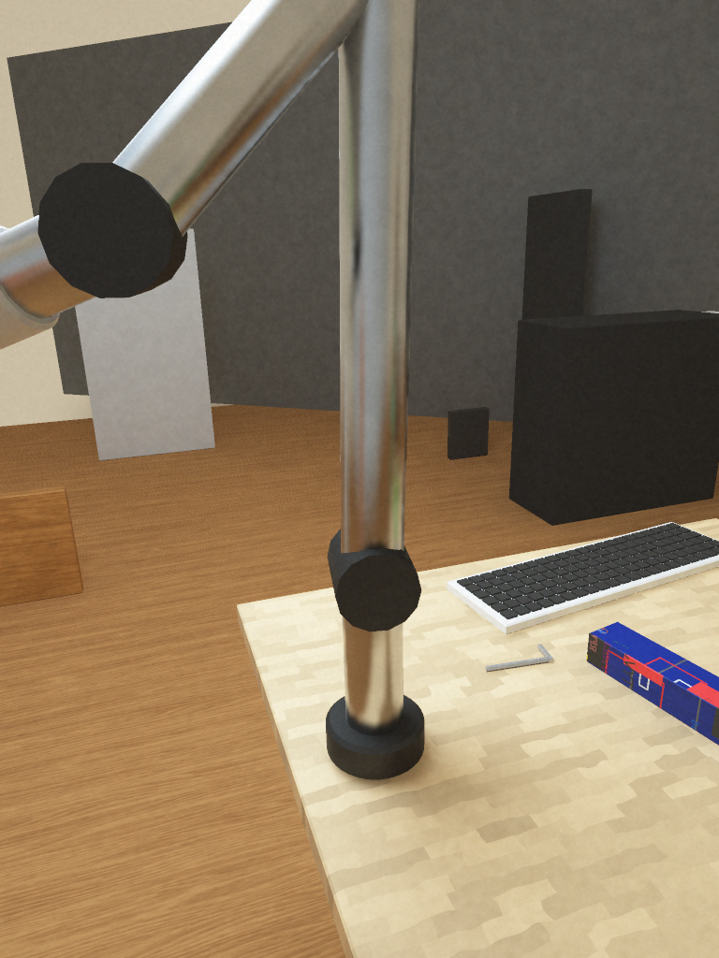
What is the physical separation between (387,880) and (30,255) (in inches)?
19.32

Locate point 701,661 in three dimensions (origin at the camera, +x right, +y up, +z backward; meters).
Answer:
(0.383, -0.205, -0.753)

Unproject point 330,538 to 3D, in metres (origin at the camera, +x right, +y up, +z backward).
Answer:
(-0.120, -0.242, -2.732)

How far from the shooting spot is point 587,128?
3.789 meters

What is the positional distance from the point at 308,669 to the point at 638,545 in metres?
0.552

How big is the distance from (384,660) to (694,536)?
2.211ft

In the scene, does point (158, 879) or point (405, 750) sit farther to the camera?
point (158, 879)

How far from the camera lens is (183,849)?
1325 millimetres

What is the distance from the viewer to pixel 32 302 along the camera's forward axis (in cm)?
40.2

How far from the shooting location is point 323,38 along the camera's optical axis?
0.408 meters

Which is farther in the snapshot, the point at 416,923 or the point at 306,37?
the point at 416,923

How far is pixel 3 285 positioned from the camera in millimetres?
394

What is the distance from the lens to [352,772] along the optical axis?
23.50 inches

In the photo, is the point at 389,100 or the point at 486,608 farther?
the point at 486,608

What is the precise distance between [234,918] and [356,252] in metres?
1.194

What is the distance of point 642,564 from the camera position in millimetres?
946

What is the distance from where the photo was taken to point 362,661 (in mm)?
578

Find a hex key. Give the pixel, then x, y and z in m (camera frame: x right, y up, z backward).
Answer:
(522, 662), at (0.182, -0.205, -0.750)
